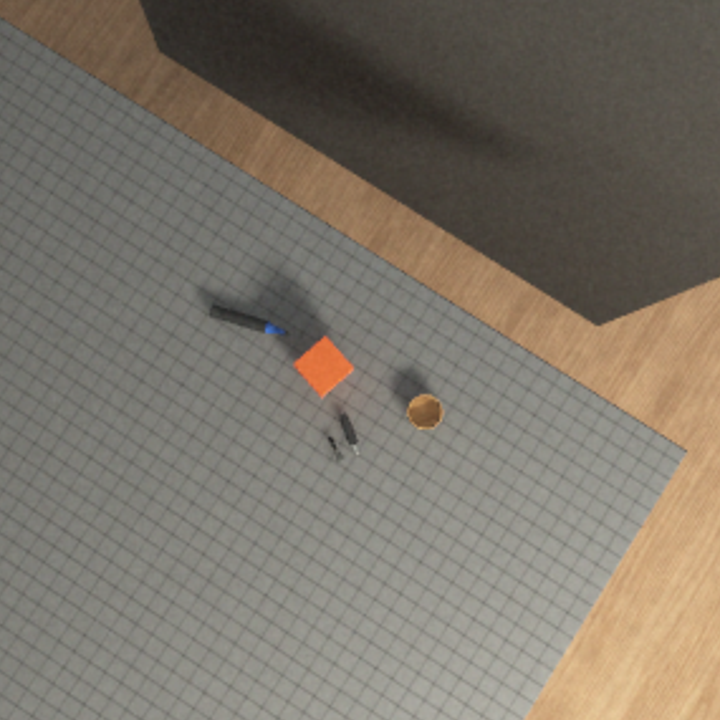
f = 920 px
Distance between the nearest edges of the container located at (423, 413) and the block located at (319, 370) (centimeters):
7
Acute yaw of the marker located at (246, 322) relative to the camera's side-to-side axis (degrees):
17
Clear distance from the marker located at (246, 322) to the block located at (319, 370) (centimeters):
3
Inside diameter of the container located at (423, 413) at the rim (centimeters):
4
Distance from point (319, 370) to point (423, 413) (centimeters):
13
